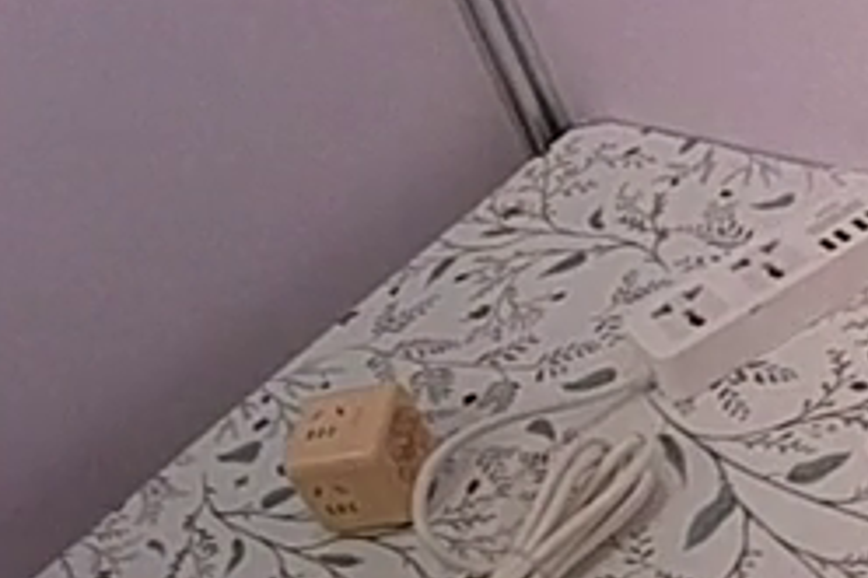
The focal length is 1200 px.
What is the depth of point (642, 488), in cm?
54.4
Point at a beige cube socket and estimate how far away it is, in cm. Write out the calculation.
Location: (355, 439)
Edge pixels: (358, 390), (358, 530)
Size in pixels = 530 − 390 = 140 px
True size ≈ 7.2 cm
Depth = focal length × true size ÷ size in pixels = 1200 × 7.2 ÷ 140 = 61.7 cm
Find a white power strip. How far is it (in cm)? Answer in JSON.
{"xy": [722, 317], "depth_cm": 58.4}
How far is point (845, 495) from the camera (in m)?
0.503
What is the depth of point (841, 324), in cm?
58.4
